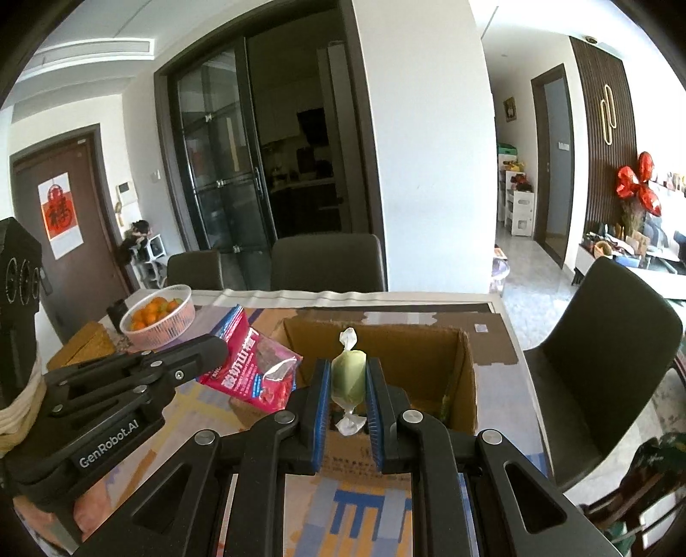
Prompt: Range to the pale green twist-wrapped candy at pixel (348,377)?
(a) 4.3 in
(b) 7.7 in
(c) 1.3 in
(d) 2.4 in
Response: (a)

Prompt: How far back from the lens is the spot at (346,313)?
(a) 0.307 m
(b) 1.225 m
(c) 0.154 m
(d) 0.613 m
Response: (d)

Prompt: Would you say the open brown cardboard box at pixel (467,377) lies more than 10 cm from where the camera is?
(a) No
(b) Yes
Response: (b)

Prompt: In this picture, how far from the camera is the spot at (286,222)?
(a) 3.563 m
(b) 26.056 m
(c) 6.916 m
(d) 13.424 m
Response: (a)

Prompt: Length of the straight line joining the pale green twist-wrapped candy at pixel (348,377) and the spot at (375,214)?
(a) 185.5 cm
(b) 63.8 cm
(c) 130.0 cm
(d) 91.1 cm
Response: (c)

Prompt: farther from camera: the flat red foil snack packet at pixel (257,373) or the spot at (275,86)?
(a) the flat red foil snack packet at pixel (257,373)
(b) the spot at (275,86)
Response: (b)

